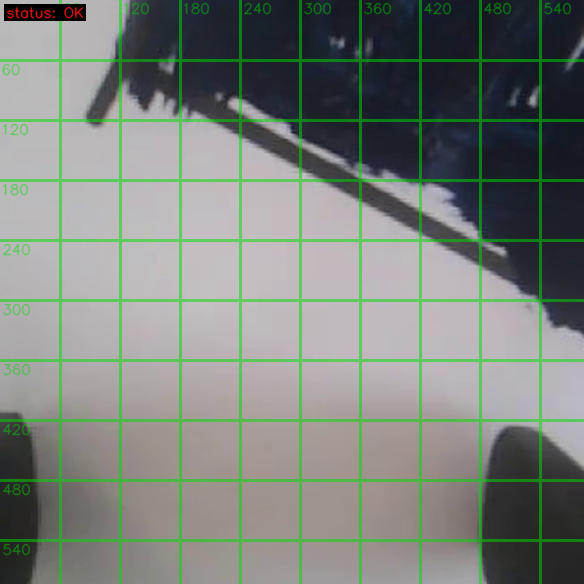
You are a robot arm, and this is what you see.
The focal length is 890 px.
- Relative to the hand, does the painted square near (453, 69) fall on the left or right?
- right
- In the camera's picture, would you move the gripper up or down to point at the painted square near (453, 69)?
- up
